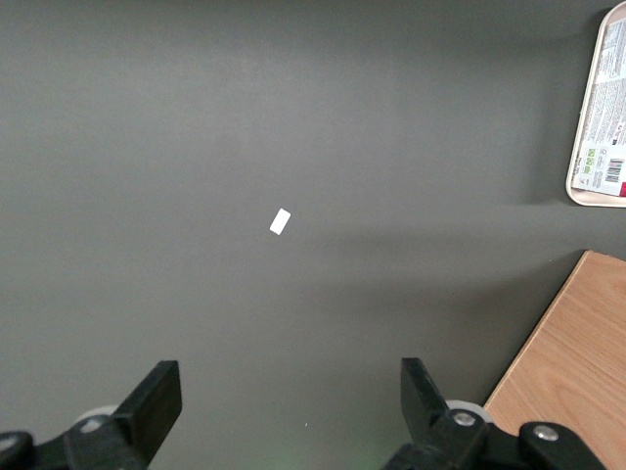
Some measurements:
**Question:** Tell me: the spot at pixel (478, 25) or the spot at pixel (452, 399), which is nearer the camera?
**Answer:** the spot at pixel (478, 25)

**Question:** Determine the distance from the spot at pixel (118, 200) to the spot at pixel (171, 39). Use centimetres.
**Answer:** 23.4 centimeters

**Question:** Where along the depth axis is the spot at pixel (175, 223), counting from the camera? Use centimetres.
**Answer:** 56.2 centimeters

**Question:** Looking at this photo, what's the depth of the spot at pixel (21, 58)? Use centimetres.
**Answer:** 50.1 centimeters

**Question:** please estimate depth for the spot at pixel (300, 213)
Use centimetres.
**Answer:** 55.8 centimeters

